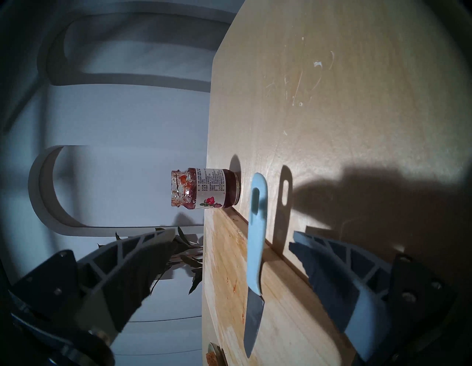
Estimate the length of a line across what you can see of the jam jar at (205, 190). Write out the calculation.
Actual size ≈ 5.3 cm
Edges: (205, 168), (205, 208)
Size in the image = 208 - 168 = 40 px
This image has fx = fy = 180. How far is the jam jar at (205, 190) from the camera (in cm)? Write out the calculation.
Distance = focal length × actual size / size in the image = 180 × 5.3 / 40 = 23.9 cm
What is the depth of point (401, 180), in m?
0.064
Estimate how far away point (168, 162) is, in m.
1.695
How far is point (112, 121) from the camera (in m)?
1.331
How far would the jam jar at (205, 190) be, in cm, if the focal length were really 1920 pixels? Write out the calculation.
Distance = focal length × actual size / size in the image = 1920 × 5.3 / 40 = 254.4 cm
